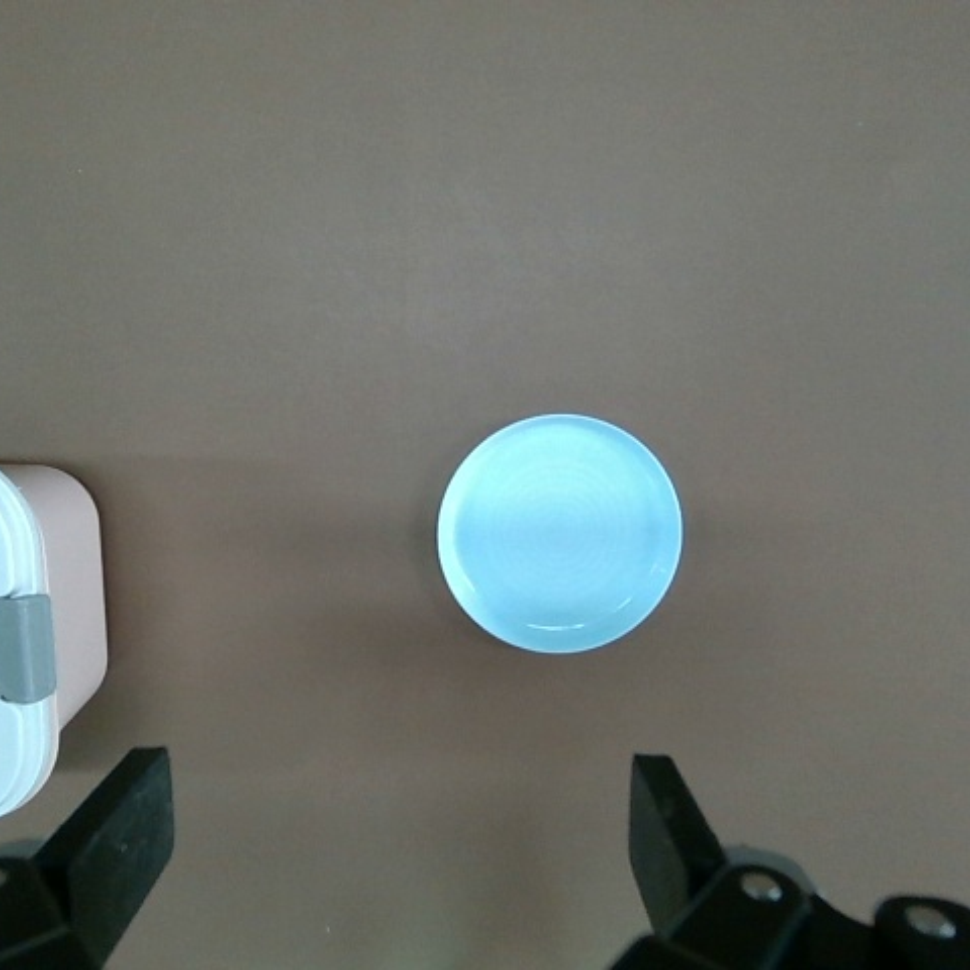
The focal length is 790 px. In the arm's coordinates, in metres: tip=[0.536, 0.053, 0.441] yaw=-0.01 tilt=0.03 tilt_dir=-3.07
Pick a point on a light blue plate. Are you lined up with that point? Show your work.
Light blue plate: pixel (560, 524)
Going straight down, the gripper lands at: (457, 499)
Gap right in the image ~ 0.079 m
Gap up in the image ~ -0.020 m
Image right, in the arm's axes = (cos(yaw), sin(yaw)) = (cos(-0.01), sin(-0.01)) = (1.000, -0.010)
Image up, in the arm's axes = (-sin(yaw), cos(yaw)) = (0.010, 1.000)
Move = gap right * image right + gap up * image up = 0.079 * (1.000, -0.010) + (-0.020) * (0.010, 1.000) = (0.079, -0.021) m
Goal = tip + move = (0.536, 0.053) + (0.079, -0.021) = (0.615, 0.032) m
Distance to move = sqrt(0.079**2 + (-0.021)**2) = 0.082 m
Lined up (within 0.02 m)? 0.082 >= 0.02, so no
